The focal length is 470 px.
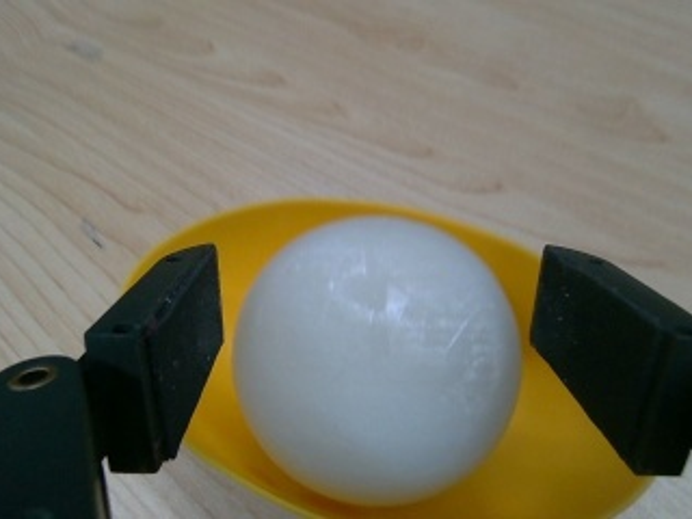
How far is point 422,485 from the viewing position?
0.302ft

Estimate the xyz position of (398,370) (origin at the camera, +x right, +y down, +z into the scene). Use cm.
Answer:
(0.8, 1.8, 7.5)

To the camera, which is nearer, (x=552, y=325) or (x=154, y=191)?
(x=552, y=325)

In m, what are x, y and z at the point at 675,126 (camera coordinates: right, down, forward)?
(0.145, -0.059, 0.207)

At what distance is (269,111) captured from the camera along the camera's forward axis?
224 mm

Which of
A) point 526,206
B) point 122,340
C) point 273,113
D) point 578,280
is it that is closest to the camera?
point 122,340

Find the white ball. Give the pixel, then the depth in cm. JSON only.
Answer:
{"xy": [379, 357], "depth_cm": 7.5}

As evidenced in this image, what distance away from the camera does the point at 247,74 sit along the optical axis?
0.237m

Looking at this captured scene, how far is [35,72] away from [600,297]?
289mm

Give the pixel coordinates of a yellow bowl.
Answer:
[247,241]

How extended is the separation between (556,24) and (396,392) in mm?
239

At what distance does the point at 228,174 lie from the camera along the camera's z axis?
206 mm

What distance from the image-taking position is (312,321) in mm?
79

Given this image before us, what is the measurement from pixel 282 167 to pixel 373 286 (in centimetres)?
13.8

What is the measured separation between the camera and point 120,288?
0.180m

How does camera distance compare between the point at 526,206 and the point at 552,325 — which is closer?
the point at 552,325

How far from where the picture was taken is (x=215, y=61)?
24.4 cm

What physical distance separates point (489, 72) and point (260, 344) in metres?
0.198

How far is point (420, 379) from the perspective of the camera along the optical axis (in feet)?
0.254
